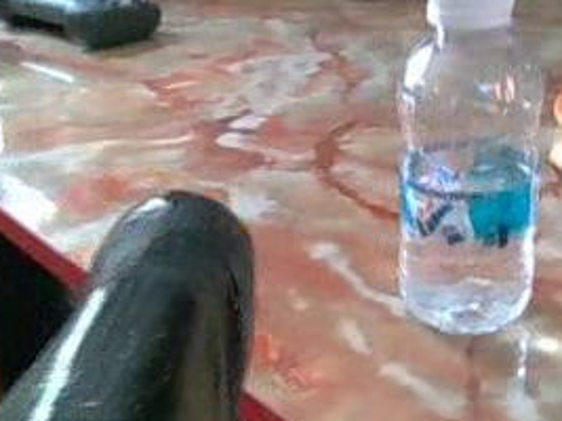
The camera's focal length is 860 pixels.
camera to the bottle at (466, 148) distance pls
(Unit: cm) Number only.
30.3

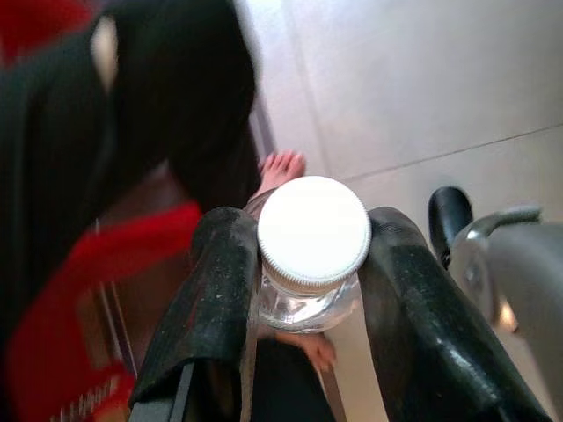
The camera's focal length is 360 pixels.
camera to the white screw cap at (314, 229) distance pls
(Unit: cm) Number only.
8.6

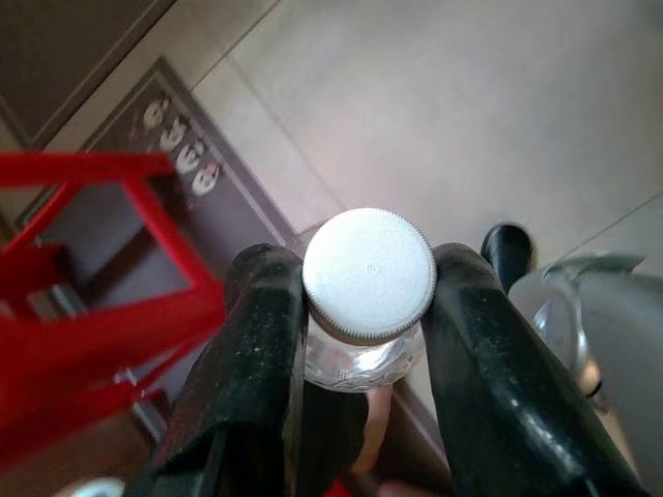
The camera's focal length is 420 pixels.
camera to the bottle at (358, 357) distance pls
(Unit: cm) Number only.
10.7

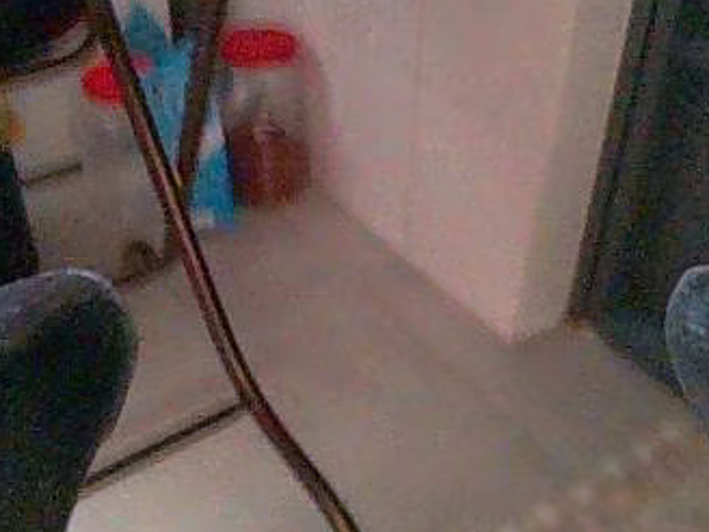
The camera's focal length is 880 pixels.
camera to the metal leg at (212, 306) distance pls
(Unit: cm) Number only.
80.3

